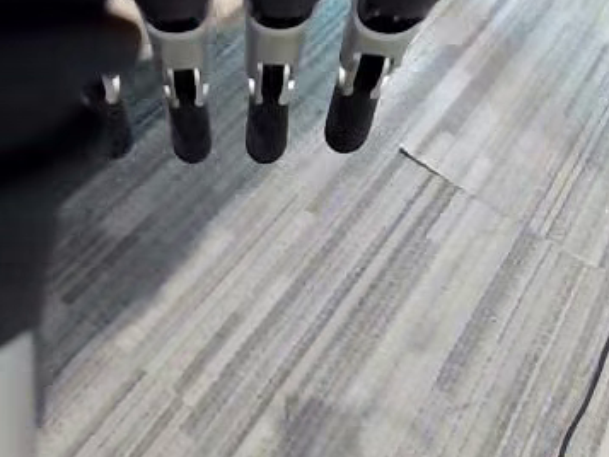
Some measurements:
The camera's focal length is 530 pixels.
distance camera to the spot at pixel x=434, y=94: 92 cm
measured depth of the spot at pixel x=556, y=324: 74 cm
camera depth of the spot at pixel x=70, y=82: 7 cm
